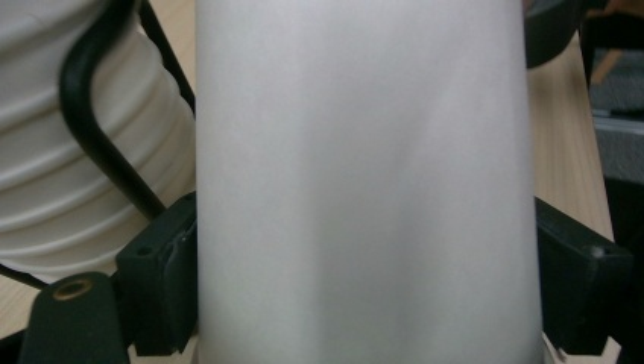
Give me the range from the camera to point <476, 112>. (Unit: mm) Close to 60 mm.
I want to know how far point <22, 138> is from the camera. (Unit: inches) I'd say 3.1 in.
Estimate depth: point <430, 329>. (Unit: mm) Looks like 59 mm.
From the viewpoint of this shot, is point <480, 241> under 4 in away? Yes
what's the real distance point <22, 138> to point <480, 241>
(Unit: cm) Around 10.5 cm, point to point.
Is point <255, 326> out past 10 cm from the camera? No
